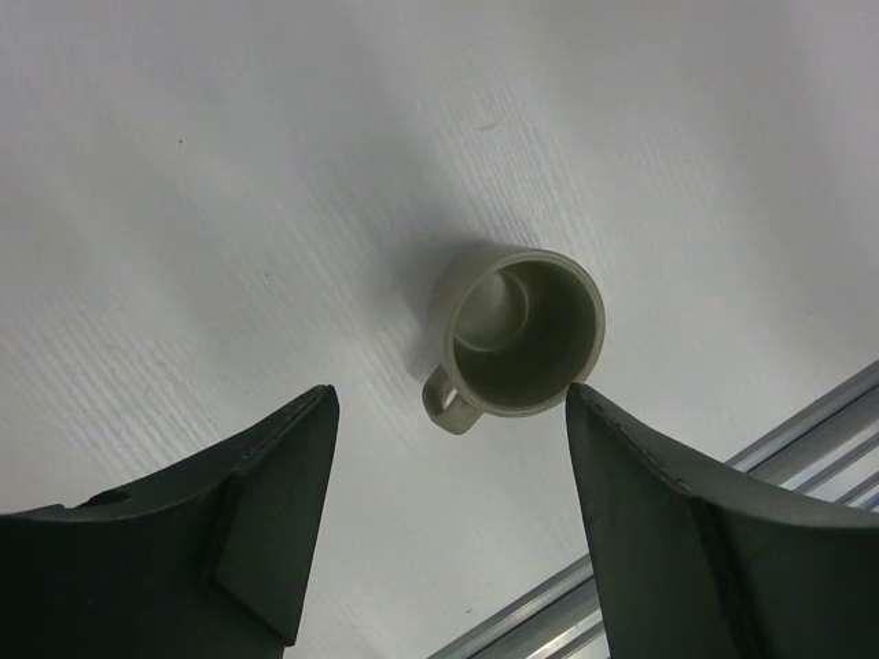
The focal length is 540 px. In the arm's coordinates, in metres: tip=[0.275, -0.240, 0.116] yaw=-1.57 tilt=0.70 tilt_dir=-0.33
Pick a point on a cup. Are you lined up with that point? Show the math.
Cup: at (517, 312)
Spot straight below the gripper: (394, 327)
Offset right in the image ≈ 0.057 m
Offset up in the image ≈ 0.005 m
Image right, in the arm's axes = (cos(yaw), sin(yaw)) = (cos(-1.57), sin(-1.57)) = (0.001, -1.000)
Image up, in the arm's axes = (-sin(yaw), cos(yaw)) = (1.000, 0.001)
Move = offset right · image right + offset up · image up = 0.057 · (0.001, -1.000) + 0.005 · (1.000, 0.001) = (0.005, -0.057) m
Goal = tip + move = (0.275, -0.240) + (0.005, -0.057) = (0.280, -0.297) m
Distance to move = √(0.005² + (-0.057)²) = 0.057 m
Lined up (within 0.02 m)? 0.057 ≥ 0.02, so no
